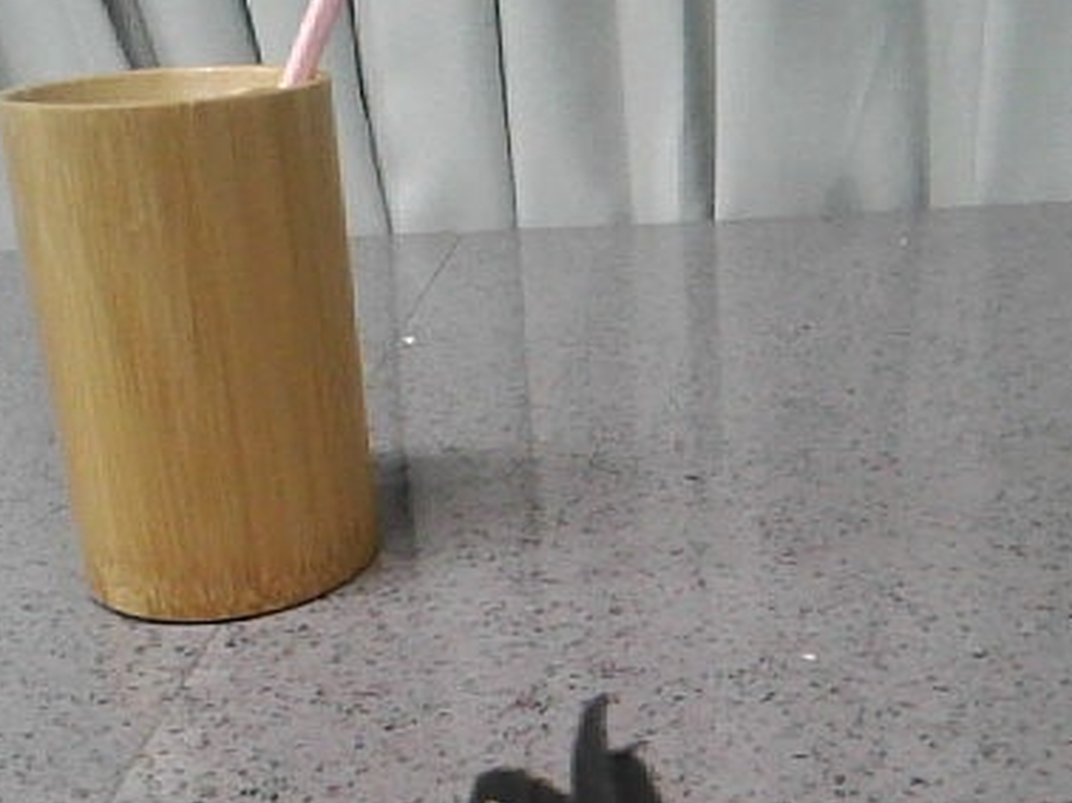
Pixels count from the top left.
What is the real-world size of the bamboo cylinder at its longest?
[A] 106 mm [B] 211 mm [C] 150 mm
[C] 150 mm
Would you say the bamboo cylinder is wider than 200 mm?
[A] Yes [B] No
[B] No
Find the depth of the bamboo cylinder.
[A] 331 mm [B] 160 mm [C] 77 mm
[A] 331 mm
